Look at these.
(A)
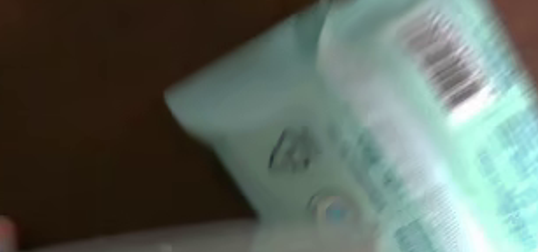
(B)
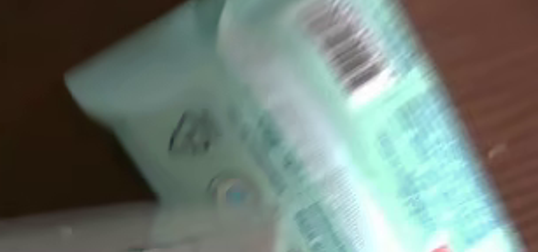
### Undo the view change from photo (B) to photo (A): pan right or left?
right

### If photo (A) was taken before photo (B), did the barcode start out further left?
no

